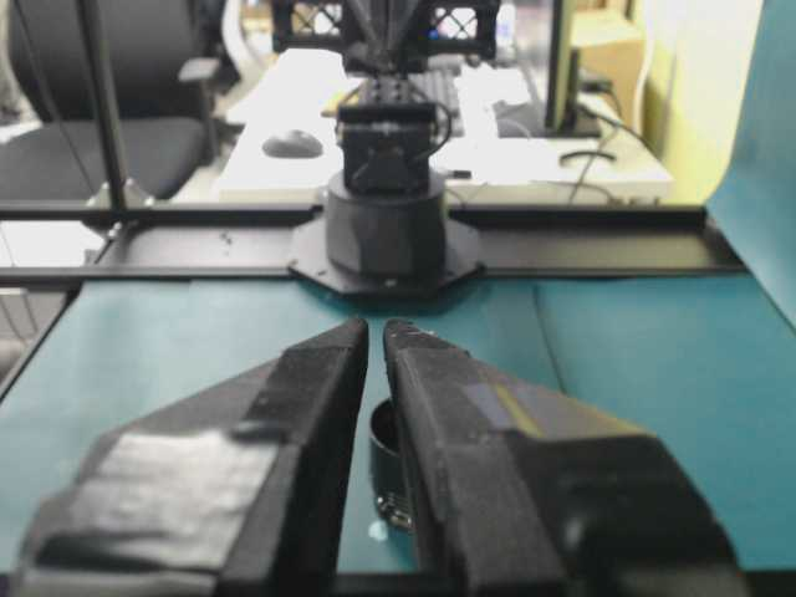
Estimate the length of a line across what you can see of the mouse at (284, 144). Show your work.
Physical span ~ 9.7 cm
Edge pixels: (264, 144), (321, 144)
Span in the image = 321 - 264 = 57 px
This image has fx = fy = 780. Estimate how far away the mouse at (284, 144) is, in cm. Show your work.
Distance from the camera = focal length * physical span / span in the image = 780 * 9.7 / 57 = 132.7 cm
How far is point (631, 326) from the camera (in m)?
0.762
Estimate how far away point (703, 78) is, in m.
1.735
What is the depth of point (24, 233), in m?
0.968
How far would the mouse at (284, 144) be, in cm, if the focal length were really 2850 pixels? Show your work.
Distance from the camera = focal length * physical span / span in the image = 2850 * 9.7 / 57 = 485.0 cm
